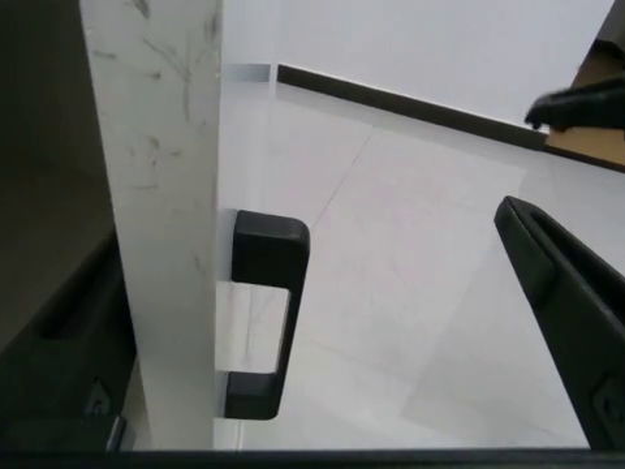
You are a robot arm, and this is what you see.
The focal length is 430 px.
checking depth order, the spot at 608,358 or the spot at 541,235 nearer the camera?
The spot at 608,358.

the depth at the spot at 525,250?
~0.107 meters.

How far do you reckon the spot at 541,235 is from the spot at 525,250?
~0.005 meters.

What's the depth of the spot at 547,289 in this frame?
~0.099 meters.

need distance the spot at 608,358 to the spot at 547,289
~0.023 meters.

